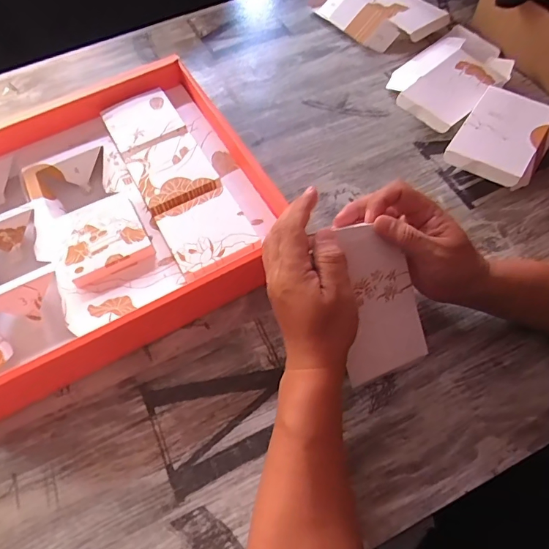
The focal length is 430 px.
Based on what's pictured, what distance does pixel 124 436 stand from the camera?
40.7cm

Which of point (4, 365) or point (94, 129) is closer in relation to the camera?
point (4, 365)

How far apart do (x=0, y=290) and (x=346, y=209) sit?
1.177 ft

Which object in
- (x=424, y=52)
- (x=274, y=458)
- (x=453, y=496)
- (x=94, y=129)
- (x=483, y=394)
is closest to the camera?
(x=274, y=458)

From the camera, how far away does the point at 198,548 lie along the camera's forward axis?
1.183 ft

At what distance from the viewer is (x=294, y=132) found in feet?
1.94

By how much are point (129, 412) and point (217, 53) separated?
0.56 m

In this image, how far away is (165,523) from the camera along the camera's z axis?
37.0 centimetres

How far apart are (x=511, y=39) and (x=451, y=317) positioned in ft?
1.42

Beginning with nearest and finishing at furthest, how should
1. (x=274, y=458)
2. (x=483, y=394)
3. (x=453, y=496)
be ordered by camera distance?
1. (x=274, y=458)
2. (x=453, y=496)
3. (x=483, y=394)

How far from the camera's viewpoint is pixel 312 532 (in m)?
0.30

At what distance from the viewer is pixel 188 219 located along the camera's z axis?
1.492ft

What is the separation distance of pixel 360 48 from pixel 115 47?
0.39 metres

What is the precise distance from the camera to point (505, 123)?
514mm

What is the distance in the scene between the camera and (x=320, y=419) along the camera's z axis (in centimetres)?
33.0

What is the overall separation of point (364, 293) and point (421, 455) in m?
0.15

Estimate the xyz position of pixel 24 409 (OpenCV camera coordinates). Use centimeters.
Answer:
(-24.4, 13.2, 42.1)

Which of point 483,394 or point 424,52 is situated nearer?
point 483,394

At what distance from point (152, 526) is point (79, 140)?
0.45 metres

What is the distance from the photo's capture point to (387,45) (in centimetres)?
66.3

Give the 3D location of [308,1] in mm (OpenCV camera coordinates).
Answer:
(59, -472, 744)

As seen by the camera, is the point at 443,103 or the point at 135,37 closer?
the point at 443,103

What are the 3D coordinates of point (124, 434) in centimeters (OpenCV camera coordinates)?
(-14.2, 15.1, 40.8)
